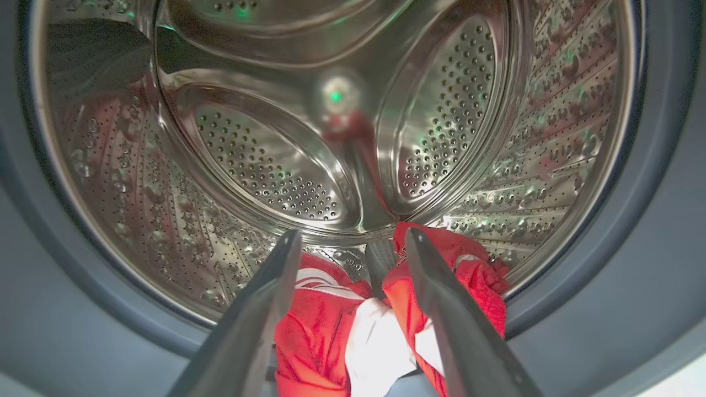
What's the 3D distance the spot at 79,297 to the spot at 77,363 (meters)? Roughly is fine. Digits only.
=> 0.03
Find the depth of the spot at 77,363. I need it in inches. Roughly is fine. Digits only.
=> 5
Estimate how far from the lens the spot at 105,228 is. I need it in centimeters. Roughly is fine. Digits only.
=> 17
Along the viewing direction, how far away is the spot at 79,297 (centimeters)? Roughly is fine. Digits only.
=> 14
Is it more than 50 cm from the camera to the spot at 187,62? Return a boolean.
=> false
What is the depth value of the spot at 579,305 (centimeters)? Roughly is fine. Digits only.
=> 14
